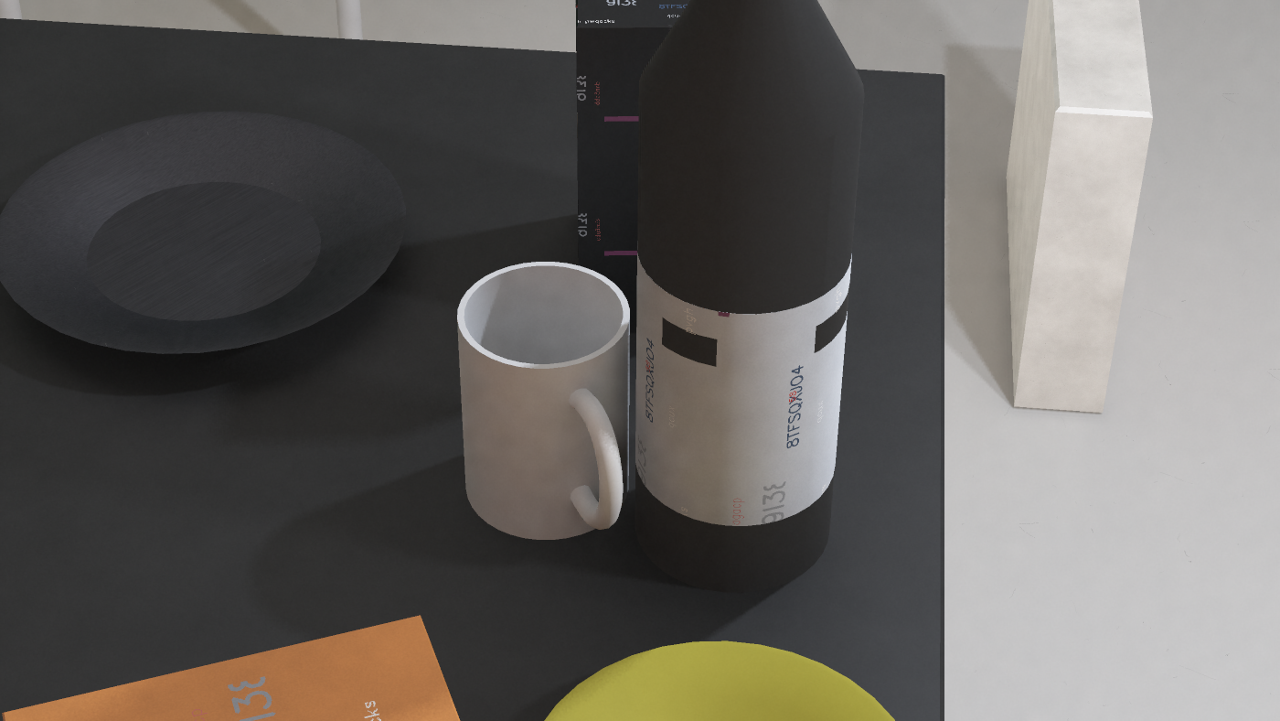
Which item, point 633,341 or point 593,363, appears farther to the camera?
point 633,341

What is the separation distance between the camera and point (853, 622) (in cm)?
103.8

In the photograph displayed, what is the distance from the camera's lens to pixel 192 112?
130.4 centimetres

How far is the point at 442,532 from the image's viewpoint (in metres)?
1.079

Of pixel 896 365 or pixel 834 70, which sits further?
pixel 896 365

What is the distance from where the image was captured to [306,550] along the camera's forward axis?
3.510 feet

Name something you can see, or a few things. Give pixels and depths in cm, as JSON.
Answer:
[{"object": "mug", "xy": [545, 412], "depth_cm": 102.9}]

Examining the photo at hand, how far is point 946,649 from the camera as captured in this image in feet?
7.205

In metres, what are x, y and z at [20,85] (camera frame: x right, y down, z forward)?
(-0.350, -0.155, 1.359)

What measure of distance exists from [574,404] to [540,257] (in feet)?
0.755

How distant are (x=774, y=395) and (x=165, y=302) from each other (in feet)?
1.205

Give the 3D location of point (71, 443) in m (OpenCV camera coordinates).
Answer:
(-0.266, 0.039, 1.124)

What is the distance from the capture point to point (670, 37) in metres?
0.924

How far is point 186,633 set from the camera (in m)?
1.030

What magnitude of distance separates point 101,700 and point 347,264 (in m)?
0.352

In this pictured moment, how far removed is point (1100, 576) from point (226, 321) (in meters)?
1.279

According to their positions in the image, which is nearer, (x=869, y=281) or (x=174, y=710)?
(x=174, y=710)

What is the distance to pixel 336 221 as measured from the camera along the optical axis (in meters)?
1.248
